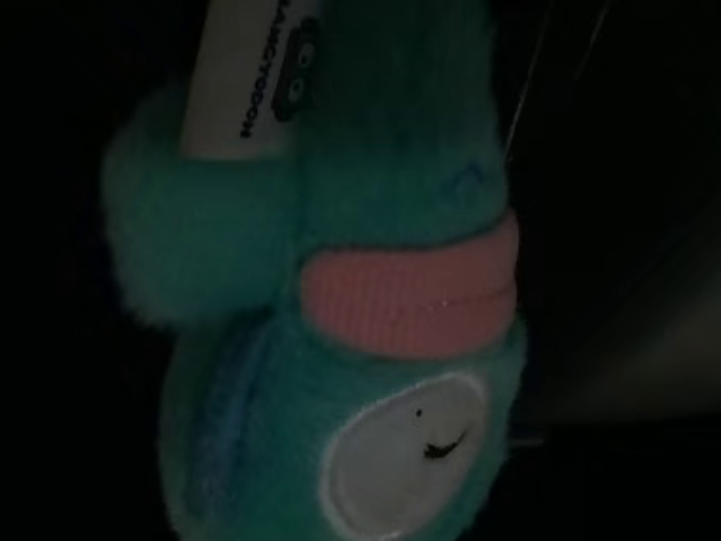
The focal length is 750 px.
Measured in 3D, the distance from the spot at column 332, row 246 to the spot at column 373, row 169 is 10 mm.
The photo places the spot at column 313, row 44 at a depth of 76 mm.
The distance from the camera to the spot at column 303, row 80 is 77 mm.
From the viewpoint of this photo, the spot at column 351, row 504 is 91 mm away.
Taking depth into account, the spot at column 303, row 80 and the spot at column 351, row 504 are 50 mm apart.
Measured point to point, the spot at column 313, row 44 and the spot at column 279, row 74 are 5 mm apart.
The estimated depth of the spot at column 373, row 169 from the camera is 83 mm.
